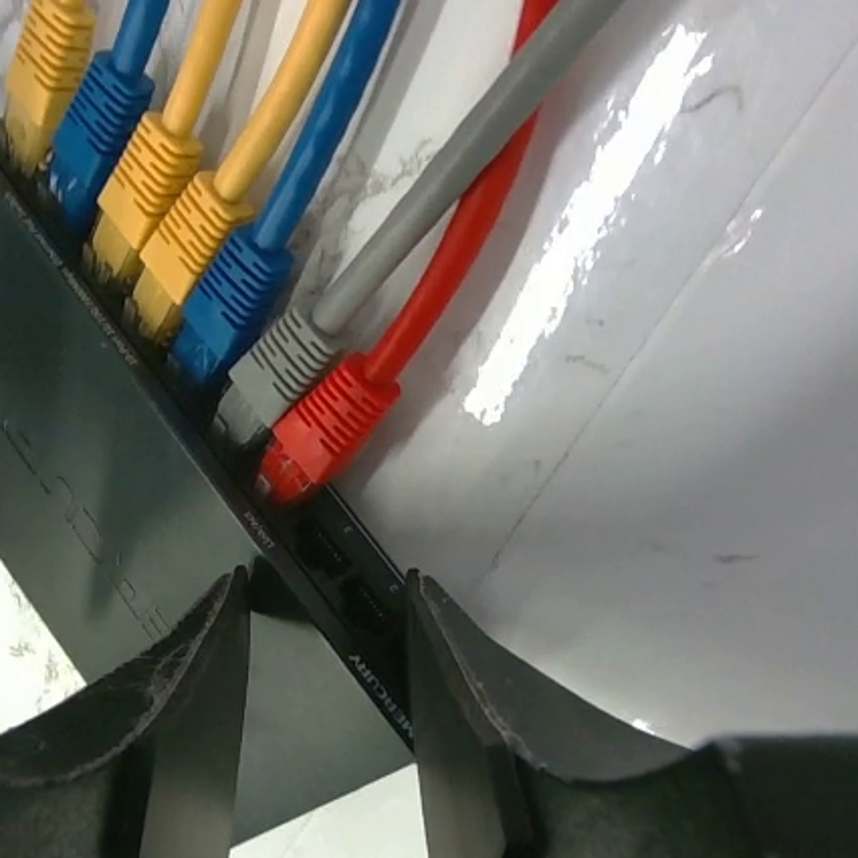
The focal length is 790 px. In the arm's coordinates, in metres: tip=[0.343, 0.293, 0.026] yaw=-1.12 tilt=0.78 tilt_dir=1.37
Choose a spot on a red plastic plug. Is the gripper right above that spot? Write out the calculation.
Red plastic plug: at (332, 422)
Where the gripper would land: (325, 596)
Error right in the picture ≈ 0.001 m
Error up in the picture ≈ 0.034 m
Picture right, in the arm's axes = (cos(yaw), sin(yaw)) = (cos(-1.12), sin(-1.12)) = (0.436, -0.900)
Picture up, in the arm's axes = (-sin(yaw), cos(yaw)) = (0.900, 0.436)
Move = error right × picture right + error up × picture up = 0.001 × (0.436, -0.900) + 0.034 × (0.900, 0.436) = (0.031, 0.014) m
Target = tip + move = (0.343, 0.293) + (0.031, 0.014) = (0.374, 0.307) m
Length of the move = √(0.031² + 0.014²) = 0.034 m
Lined up (within 0.02 m)? 0.034 ≥ 0.02, so no
